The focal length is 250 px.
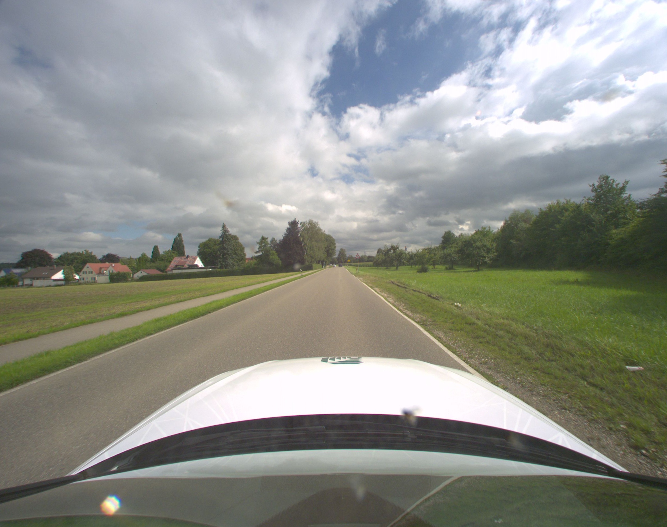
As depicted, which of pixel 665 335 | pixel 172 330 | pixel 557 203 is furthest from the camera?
pixel 557 203

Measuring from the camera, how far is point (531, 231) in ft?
140

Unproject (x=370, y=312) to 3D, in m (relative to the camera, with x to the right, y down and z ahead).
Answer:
(1.00, 1.55, 7.77)

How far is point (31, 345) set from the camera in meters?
7.34

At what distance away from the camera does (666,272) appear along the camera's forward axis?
17752mm

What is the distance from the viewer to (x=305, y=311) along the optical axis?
8027 mm

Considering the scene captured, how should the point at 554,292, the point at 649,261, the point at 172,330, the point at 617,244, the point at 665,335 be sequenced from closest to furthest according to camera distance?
the point at 665,335, the point at 172,330, the point at 554,292, the point at 649,261, the point at 617,244

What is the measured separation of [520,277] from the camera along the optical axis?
21.2m

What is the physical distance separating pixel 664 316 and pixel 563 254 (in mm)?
36822

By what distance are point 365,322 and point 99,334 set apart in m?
8.76

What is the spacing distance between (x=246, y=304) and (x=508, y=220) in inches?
2372

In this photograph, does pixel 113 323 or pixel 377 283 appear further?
pixel 377 283

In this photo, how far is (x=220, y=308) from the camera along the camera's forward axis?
9418 millimetres

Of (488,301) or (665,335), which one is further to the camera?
(488,301)

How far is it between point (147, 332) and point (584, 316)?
10066 mm

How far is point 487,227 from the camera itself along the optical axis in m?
68.5

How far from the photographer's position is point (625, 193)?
30.6 m

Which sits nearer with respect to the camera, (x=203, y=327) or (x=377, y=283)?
(x=203, y=327)

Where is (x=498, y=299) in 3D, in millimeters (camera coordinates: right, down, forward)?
(5374, 1238, 8354)

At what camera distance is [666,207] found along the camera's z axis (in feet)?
53.8

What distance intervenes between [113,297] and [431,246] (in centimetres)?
6025

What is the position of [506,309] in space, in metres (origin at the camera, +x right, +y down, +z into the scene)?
(4.66, 1.29, 6.93)

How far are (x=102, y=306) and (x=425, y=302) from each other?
960 inches
